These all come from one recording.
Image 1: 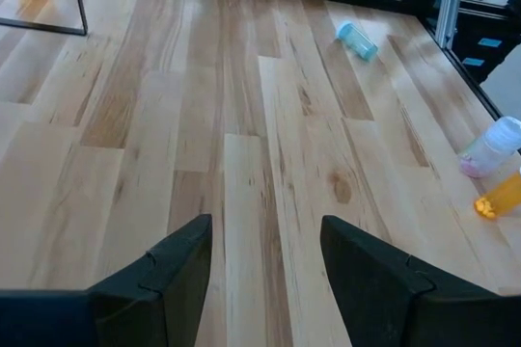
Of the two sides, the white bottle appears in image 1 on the right.
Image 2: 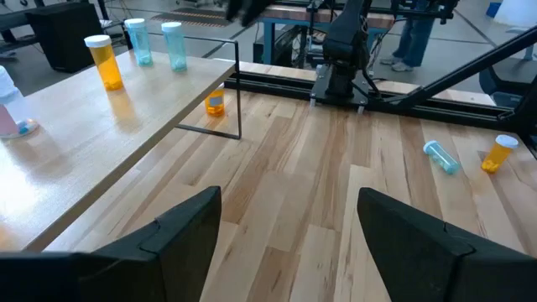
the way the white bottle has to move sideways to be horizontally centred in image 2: right.
